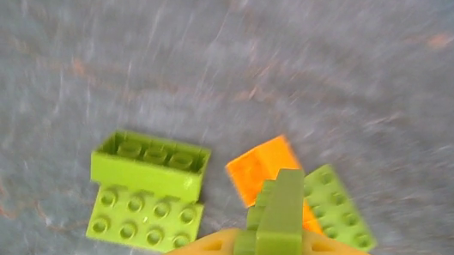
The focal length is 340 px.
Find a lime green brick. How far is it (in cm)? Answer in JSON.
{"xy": [341, 221], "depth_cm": 22.3}
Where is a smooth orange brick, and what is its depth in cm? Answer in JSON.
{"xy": [261, 164], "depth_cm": 20.5}
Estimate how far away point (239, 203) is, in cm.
22.8
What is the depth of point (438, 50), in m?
0.26
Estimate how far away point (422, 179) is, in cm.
24.4
